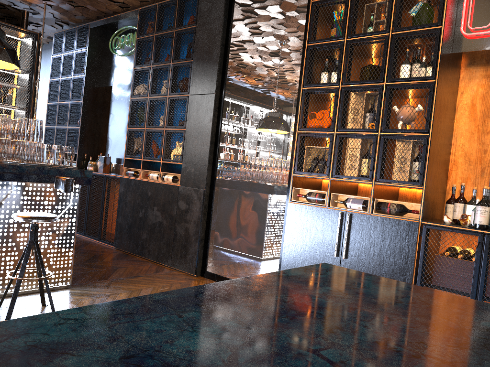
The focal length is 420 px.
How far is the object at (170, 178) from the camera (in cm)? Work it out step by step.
Opposite edges: (161, 177), (179, 179)
Physical size ≈ 24.8 cm
Size in the image = √((179 − 161)² + (179 − 177)²) = 18 px
Distance from the camera = focal length × physical size ÷ size in the image = 420 × 24.8 ÷ 18 = 578.7 cm
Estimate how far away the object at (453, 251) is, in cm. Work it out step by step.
Opposite edges: (444, 251), (459, 251)
Physical size ≈ 12.9 cm
Size in the image = 459 − 444 = 15 px
Distance from the camera = focal length × physical size ÷ size in the image = 420 × 12.9 ÷ 15 = 361.2 cm
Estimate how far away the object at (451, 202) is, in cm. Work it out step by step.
Opposite edges: (453, 184), (448, 218)
Physical size ≈ 28.8 cm
Size in the image = √((453 − 448)² + (218 − 184)²) = 34 px
Distance from the camera = focal length × physical size ÷ size in the image = 420 × 28.8 ÷ 34 = 355.8 cm
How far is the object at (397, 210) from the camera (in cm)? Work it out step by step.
Opposite edges: (373, 205), (419, 212)
Physical size ≈ 40.6 cm
Size in the image = √((419 − 373)² + (212 − 205)²) = 47 px
Distance from the camera = focal length × physical size ÷ size in the image = 420 × 40.6 ÷ 47 = 362.8 cm
